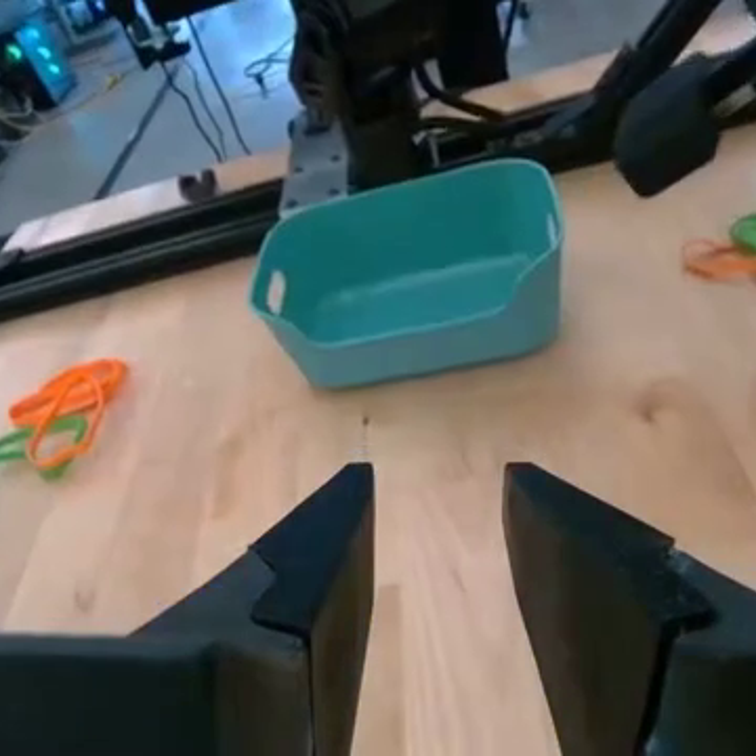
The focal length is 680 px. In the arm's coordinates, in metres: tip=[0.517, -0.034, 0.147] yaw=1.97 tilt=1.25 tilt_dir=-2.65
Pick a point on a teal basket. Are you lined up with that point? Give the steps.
Teal basket: at (408, 274)
Spot straight below the gripper: below the image
Gap right in the image ~ -0.028 m
Gap up in the image ~ 0.278 m
Image right, in the arm's axes = (cos(yaw), sin(yaw)) = (cos(1.97), sin(1.97)) = (-0.389, 0.921)
Image up, in the arm's axes = (-sin(yaw), cos(yaw)) = (-0.921, -0.389)
Move = gap right * image right + gap up * image up = -0.028 * (-0.389, 0.921) + 0.278 * (-0.921, -0.389) = (-0.245, -0.134) m
Target = tip + move = (0.517, -0.034) + (-0.245, -0.134) = (0.272, -0.168) m
Distance to move = sqrt((-0.245)**2 + (-0.134)**2) = 0.279 m
Lined up (within 0.02 m)? 0.279 >= 0.02, so no
